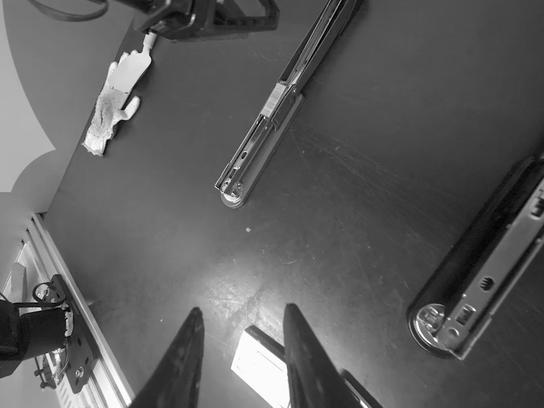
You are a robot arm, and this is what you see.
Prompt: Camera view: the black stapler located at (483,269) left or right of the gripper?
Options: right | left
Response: right

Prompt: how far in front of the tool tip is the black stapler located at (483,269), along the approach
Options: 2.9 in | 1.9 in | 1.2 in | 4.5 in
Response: 1.9 in

